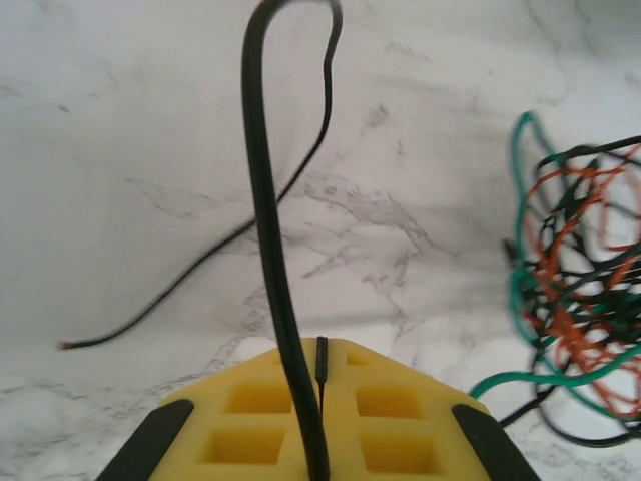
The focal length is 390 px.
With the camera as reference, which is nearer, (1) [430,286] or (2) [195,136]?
(2) [195,136]

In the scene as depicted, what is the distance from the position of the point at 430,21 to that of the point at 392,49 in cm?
2.9

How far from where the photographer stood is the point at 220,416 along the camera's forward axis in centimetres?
6.2

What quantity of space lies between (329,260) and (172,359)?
0.255 feet

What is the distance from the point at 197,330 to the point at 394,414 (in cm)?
10.9

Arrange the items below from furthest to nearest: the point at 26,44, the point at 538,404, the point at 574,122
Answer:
the point at 574,122 → the point at 538,404 → the point at 26,44

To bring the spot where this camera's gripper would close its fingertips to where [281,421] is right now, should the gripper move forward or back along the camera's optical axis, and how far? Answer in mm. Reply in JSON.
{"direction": "back", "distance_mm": 35}

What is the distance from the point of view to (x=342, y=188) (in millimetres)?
182

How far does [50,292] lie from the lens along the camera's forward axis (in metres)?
0.149

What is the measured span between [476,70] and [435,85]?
27mm

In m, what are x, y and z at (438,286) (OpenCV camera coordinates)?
(0.058, 0.023, 0.190)

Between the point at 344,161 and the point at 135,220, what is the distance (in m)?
0.094

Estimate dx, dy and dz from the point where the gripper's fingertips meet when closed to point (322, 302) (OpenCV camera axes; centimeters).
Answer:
(0.0, -0.2, 8.0)

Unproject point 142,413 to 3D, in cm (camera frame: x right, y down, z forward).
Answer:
(-7.0, 6.9, 15.4)

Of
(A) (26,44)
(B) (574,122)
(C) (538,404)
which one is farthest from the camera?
(B) (574,122)

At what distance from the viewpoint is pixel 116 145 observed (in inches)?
6.25

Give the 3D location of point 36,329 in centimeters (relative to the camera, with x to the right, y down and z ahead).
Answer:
(-10.7, 3.4, 14.7)

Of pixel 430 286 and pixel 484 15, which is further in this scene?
pixel 484 15

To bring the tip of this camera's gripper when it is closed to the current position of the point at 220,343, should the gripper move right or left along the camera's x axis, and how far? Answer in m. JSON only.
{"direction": "left", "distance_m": 0.042}

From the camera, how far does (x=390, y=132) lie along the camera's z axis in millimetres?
190

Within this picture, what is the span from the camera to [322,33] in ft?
0.607

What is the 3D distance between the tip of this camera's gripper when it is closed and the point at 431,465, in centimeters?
4.1

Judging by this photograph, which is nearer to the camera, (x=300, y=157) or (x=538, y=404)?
(x=300, y=157)

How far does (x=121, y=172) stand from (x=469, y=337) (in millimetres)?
175

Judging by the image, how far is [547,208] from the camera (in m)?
0.210

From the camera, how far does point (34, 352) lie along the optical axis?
5.75 inches

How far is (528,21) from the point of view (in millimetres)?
217
